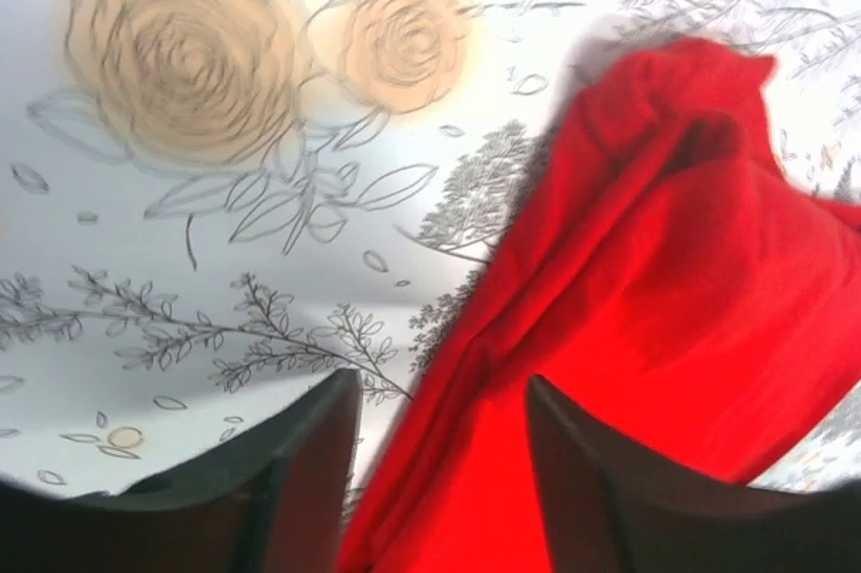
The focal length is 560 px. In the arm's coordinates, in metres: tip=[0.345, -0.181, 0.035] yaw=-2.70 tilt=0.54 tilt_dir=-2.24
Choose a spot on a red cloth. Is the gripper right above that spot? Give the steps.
Red cloth: pixel (707, 304)
Going straight down, the gripper lands at: (407, 343)
Gap right in the image ≈ 0.078 m
Gap up in the image ≈ 0.011 m
Image right, in the arm's axes = (cos(yaw), sin(yaw)) = (cos(-2.70), sin(-2.70)) = (-0.904, -0.427)
Image up, in the arm's axes = (-sin(yaw), cos(yaw)) = (0.427, -0.904)
Move = gap right · image right + gap up · image up = 0.078 · (-0.904, -0.427) + 0.011 · (0.427, -0.904) = (-0.066, -0.043) m
Target = tip + move = (0.345, -0.181) + (-0.066, -0.043) = (0.279, -0.224) m
Distance to move = √((-0.066)² + (-0.043)²) = 0.079 m
Lined up (within 0.02 m)? 0.079 ≥ 0.02, so no
